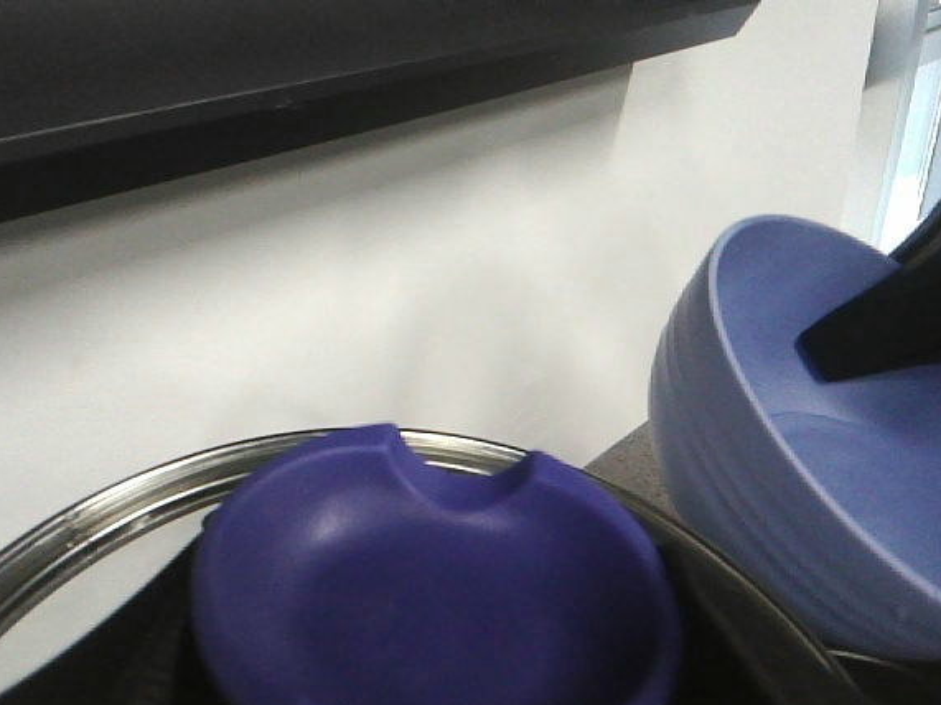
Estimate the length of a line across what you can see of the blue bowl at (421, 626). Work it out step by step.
True span ≈ 5.2 cm
Edge pixels: (193, 608), (674, 608)
Apparent span = 674 - 193 = 481 px
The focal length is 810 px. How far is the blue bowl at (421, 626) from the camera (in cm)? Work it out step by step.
Distance from the camera = focal length · true span / apparent span = 810 · 5.2 / 481 = 8.8 cm
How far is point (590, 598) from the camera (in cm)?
9.5
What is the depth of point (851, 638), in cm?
20.3
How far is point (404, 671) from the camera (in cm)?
8.8
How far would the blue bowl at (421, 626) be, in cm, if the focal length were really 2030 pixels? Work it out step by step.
Distance from the camera = focal length · true span / apparent span = 2030 · 5.2 / 481 = 21.9 cm
